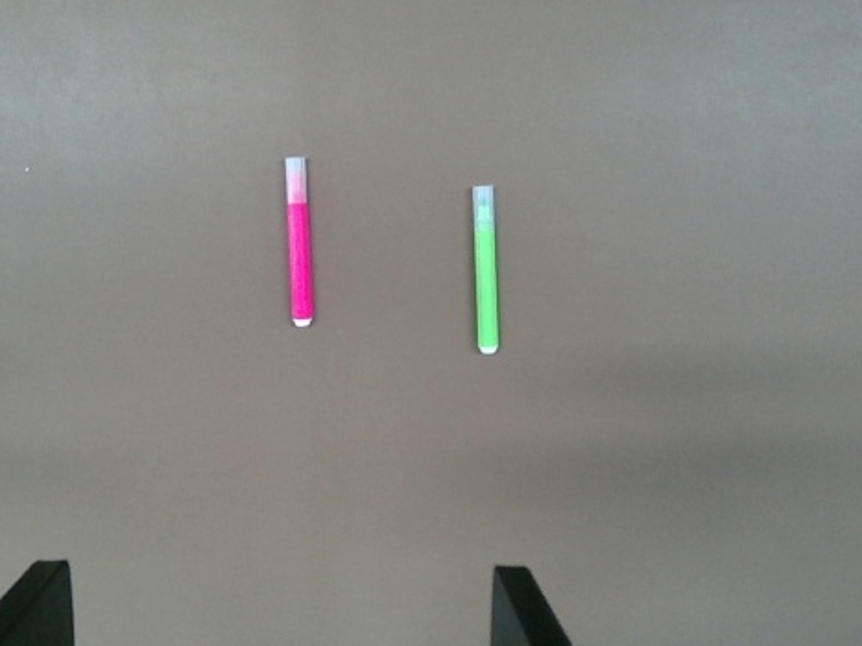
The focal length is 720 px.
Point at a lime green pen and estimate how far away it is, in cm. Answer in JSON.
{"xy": [482, 272], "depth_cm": 56.7}
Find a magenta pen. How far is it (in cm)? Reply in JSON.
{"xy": [298, 242], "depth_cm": 57.2}
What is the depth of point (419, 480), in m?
0.60
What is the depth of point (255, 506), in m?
0.62
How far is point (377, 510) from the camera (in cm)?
61.2
